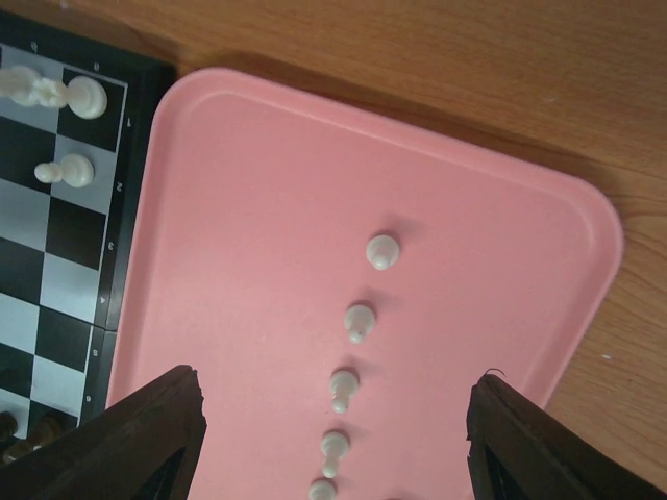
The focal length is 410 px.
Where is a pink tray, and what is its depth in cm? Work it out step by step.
Pixel: (272, 181)
Edges: (131, 259), (552, 389)
Size in pixels = sqrt((552 - 131)**2 + (389 - 259)**2) = 441 px
Real size ~ 22.2 cm
Depth = focal length * real size / size in pixels = 410 * 22.2 / 441 = 20.6 cm
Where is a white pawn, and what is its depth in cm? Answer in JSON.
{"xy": [75, 169], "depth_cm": 19.3}
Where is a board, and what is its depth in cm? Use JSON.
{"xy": [66, 234], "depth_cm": 21.0}
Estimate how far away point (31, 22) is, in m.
0.19
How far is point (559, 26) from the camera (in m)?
0.17
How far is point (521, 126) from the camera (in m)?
0.18
